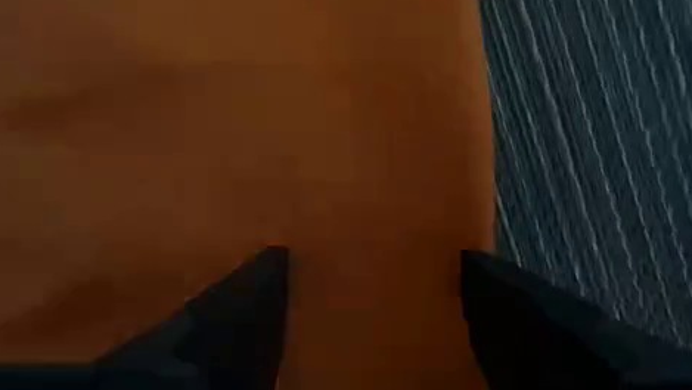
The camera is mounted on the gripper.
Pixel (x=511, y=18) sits 12.2 cm from the camera.
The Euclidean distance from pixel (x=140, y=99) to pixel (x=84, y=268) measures 4.1 cm.
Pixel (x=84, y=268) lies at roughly 10.9 cm from the camera.
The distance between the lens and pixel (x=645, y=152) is 12.8 cm.
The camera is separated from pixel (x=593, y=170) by 12.6 cm.
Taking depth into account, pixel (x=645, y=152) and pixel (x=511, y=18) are 5.0 cm apart.
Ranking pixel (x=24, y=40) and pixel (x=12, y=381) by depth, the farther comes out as pixel (x=24, y=40).
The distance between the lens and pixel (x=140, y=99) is 10.8 cm.
